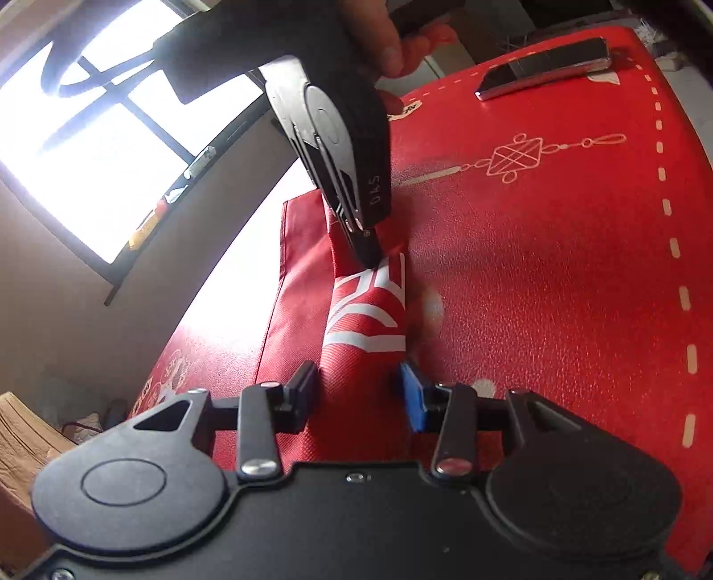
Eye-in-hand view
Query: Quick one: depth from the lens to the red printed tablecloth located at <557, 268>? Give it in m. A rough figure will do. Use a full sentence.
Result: The camera is 0.13 m from the red printed tablecloth located at <557, 268>.
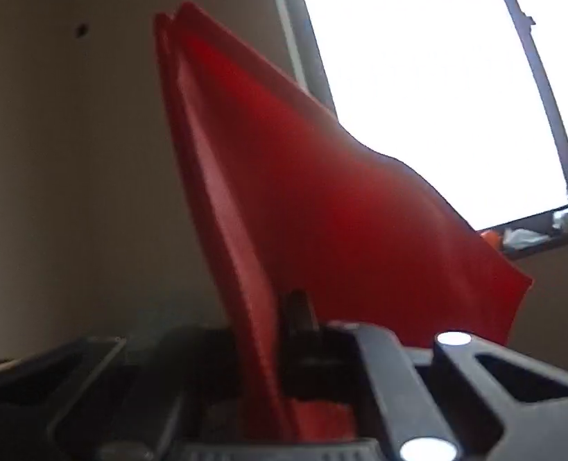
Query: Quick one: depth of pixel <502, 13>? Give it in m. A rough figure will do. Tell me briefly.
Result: The camera is 1.37 m from pixel <502, 13>.
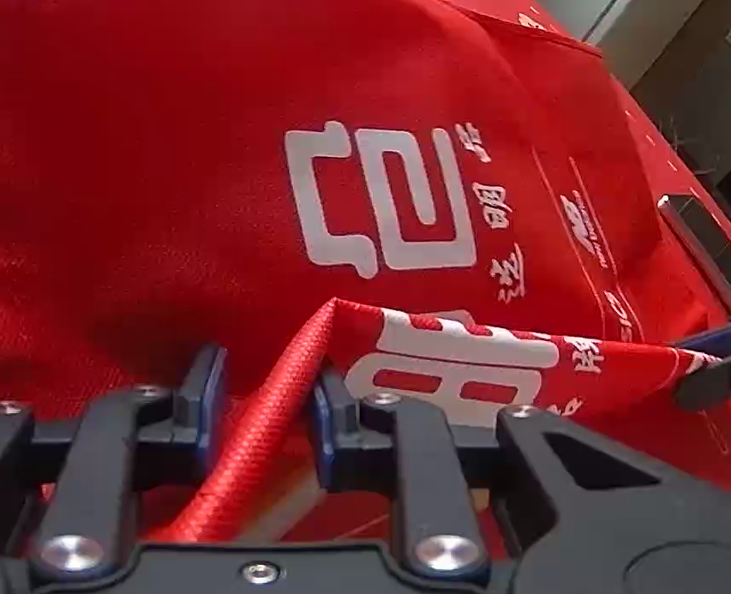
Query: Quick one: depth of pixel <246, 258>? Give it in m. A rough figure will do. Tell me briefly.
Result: The camera is 0.17 m from pixel <246, 258>.
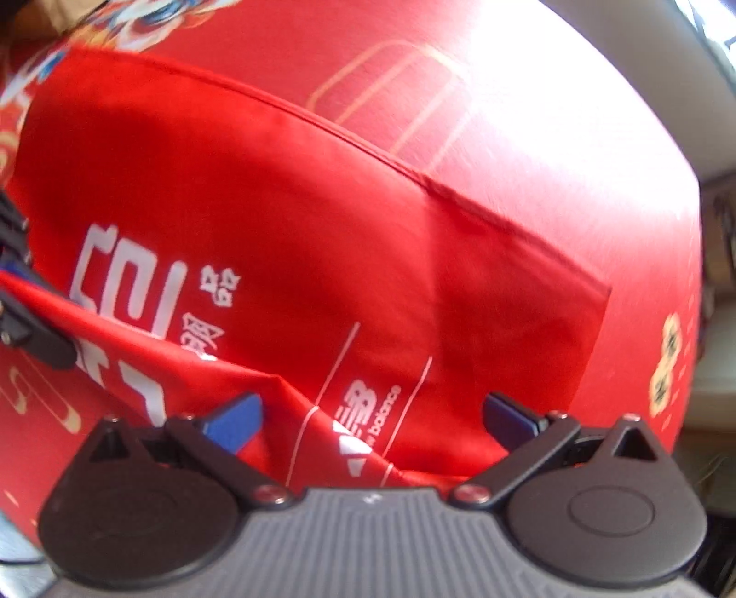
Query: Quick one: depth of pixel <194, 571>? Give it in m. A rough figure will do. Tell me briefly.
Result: The camera is 0.03 m from pixel <194, 571>.
